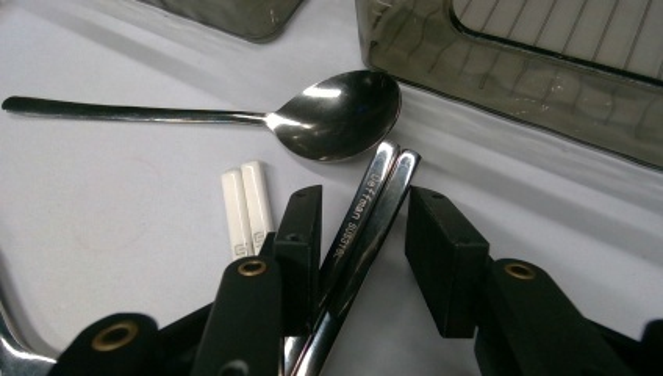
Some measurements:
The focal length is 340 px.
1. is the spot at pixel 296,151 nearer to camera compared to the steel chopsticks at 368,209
no
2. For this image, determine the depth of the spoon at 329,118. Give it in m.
0.115 meters
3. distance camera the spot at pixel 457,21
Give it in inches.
3.9 inches
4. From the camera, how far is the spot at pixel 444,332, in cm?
6.8 centimeters
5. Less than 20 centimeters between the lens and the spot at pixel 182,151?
yes
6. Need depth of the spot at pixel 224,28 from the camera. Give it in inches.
6.1 inches
